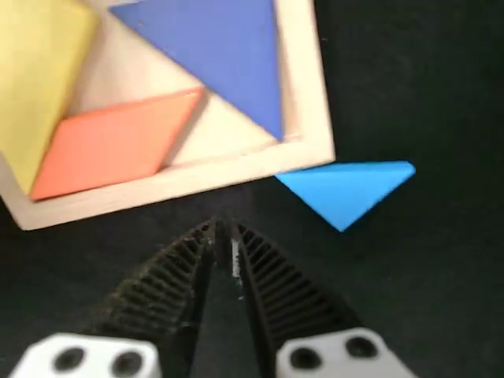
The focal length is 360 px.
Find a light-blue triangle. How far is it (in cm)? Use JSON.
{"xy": [346, 187], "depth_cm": 12.8}
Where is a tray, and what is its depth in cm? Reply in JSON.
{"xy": [303, 79], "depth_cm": 11.6}
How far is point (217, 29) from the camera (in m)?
0.110
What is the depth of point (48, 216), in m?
0.139
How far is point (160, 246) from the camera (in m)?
0.149
